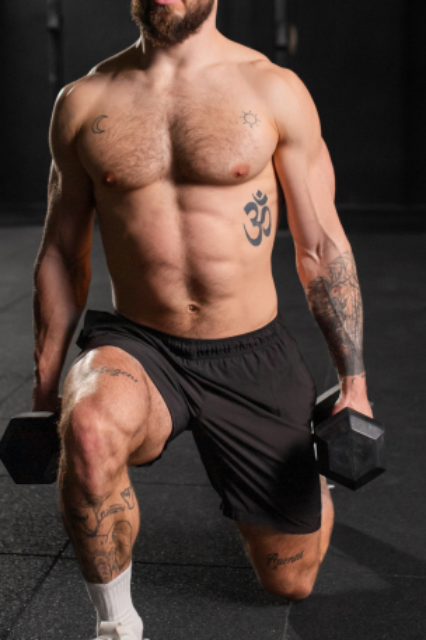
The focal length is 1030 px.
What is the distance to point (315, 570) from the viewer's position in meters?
2.01

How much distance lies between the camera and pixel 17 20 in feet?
25.7

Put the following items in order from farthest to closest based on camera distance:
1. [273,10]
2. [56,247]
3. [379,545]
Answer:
[273,10] > [379,545] > [56,247]

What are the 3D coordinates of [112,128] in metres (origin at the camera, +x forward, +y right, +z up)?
(1.84, -0.18, 0.35)

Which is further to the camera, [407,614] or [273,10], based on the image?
[273,10]

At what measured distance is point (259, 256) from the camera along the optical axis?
6.29 ft

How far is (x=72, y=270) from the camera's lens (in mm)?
1910

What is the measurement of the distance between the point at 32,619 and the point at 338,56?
6.32 m

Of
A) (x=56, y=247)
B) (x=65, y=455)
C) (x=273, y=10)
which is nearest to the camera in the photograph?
(x=65, y=455)

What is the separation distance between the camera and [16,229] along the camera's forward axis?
7.13 meters

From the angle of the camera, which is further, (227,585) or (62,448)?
(227,585)

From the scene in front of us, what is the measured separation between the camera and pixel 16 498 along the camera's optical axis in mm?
2522

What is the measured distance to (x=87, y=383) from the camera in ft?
5.53

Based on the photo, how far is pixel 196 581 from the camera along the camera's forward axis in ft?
6.90

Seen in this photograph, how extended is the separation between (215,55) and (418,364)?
2.05 m

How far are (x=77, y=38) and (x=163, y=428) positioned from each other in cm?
654

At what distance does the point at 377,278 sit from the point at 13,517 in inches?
126

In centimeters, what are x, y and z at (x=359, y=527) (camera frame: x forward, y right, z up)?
(239, 33, -46)

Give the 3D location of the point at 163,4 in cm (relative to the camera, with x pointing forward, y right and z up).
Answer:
(177, -9, 55)

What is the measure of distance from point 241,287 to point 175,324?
5.5 inches

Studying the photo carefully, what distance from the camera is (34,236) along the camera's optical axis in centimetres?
681

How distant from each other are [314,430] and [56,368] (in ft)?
1.57
